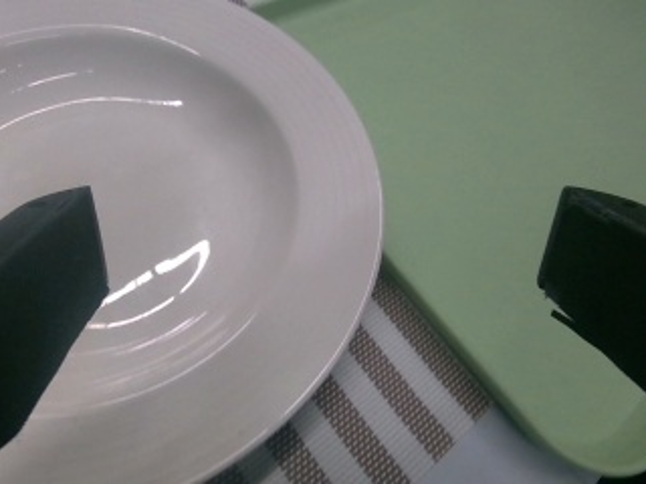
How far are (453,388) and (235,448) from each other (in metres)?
0.094

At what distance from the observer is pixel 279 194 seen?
17.6 cm

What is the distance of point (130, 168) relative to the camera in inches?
7.09

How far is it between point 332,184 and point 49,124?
0.123 m

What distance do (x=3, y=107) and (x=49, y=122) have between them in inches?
0.69

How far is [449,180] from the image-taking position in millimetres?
221

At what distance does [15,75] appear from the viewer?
173mm

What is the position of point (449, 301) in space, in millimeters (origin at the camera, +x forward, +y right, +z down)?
(190, 53, 25)

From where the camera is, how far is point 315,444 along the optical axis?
154mm

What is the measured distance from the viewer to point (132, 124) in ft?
0.618

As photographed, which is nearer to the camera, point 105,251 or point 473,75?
point 105,251

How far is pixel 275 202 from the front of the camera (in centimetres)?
17.5

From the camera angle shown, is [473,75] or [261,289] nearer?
[261,289]

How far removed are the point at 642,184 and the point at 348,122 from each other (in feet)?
0.580

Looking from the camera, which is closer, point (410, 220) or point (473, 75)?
point (410, 220)

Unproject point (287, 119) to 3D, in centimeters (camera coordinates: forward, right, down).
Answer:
(18.3, -1.5, -5.1)

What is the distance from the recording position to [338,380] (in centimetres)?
16.7
